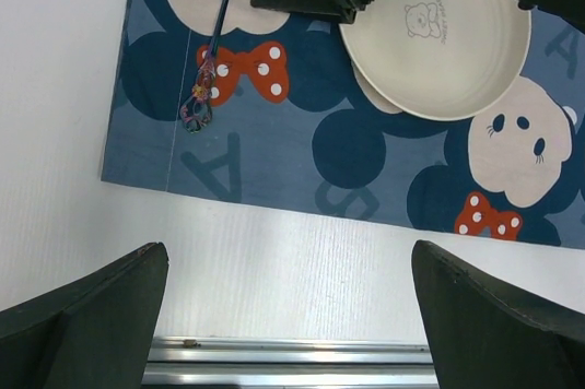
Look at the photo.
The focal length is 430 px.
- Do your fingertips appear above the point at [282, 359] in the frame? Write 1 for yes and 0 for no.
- 1.
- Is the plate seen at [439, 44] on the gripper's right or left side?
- Right.
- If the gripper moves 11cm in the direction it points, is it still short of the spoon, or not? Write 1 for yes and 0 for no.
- 1
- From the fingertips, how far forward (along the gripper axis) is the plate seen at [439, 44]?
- 29.5cm.
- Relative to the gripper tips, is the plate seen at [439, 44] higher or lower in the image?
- Higher.
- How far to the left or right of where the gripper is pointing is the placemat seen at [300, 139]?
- Right by 1.0cm.
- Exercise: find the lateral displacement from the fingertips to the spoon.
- Left by 7.5cm.
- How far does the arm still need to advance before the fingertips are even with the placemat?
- 19.6cm.
